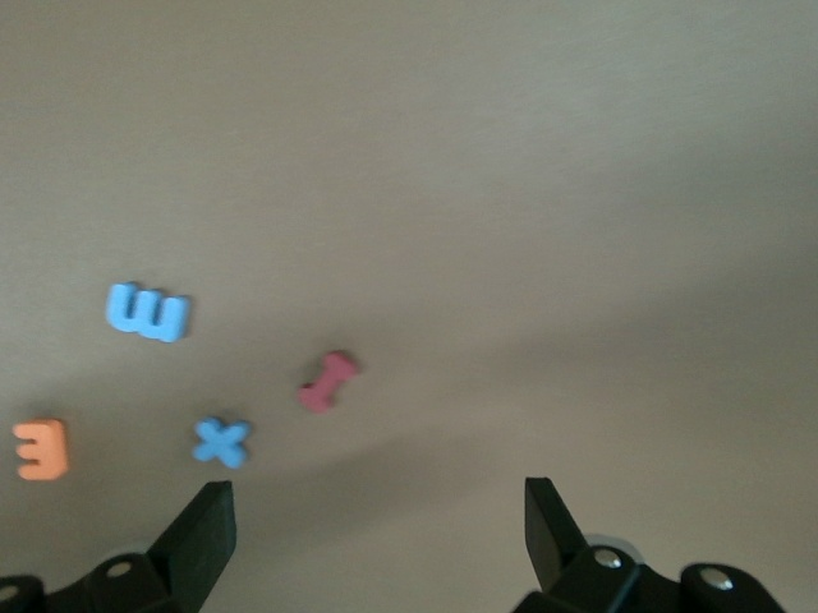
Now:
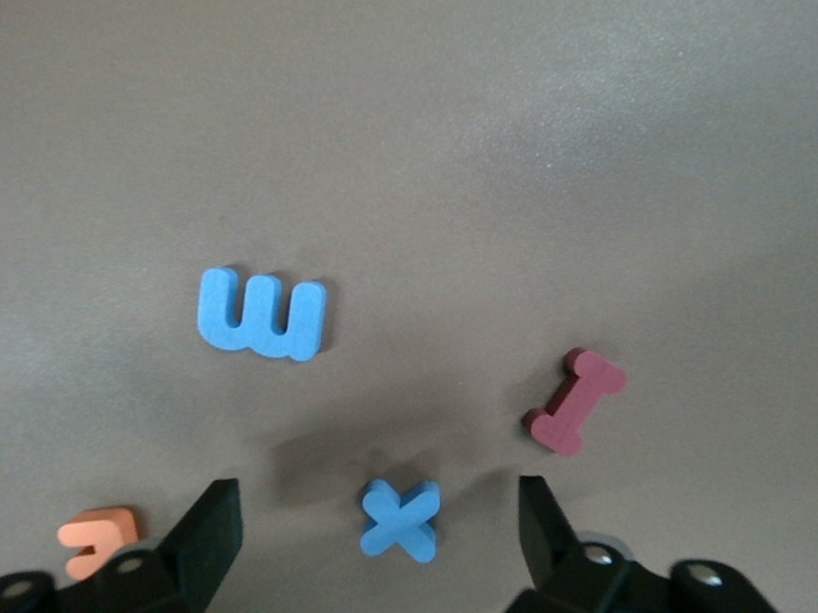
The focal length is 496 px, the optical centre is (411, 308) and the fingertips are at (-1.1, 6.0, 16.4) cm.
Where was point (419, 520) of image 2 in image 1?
[233, 442]
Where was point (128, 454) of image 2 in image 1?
[61, 387]
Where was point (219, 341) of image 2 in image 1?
[119, 326]
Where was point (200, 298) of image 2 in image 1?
[108, 300]
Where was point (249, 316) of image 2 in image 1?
[138, 313]
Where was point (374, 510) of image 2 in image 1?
[204, 434]
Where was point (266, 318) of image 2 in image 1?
[148, 316]
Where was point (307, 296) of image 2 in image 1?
[172, 305]
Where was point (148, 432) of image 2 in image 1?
[75, 375]
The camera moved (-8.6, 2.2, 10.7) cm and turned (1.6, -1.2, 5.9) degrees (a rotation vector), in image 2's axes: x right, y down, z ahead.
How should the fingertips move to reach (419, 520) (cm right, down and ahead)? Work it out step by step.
In image 1: (233, 442)
Lens distortion: small
Without the rotation = (233, 442) rotated by (-1.6, 1.2, -5.9) degrees = (259, 473)
Disparity in x = 259 − 419 = -160 px
Pixels from centre = 259 − 411 = -152 px
Depth = (focal length × move right − pixels from centre × move ahead) / disparity = (496 × (-8.6) − (-152) × 10.7) / (-160) = (-4265.6 − (-1626.4)) / (-160) = -2639.2 / (-160) = 16.5 cm
Right of the camera = (x − centre x) × depth / focal length = (419 − 411) × 16.5 / 496 = 0.3 cm
Down from the camera = (y − centre y) × depth / focal length = (520 − 308) × 16.5 / 496 = 7.1 cm
From the fingertips = (right, down, depth) − fingertips = (0.3, 7.1, 16.5) − (-1.1, 6.0, 16.4) = (1.4, 1.1, 0.1) cm
Is that point where the fingertips would close? maybe
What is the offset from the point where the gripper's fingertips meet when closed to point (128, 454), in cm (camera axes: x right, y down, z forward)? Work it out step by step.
In image 1: (61, 387)
Lens distortion: too large to triangulate
Depth by eye ≈ 16.2 cm
Right of the camera ≈ -9.4 cm
Down from the camera ≈ 4.8 cm
From the fingertips = (right, down, depth) − fingertips = (-9.4, 4.8, 16.2) − (-1.1, 6.0, 16.4) = (-8.3, -1.2, -0.2) cm
Is that point where the fingertips would close? no
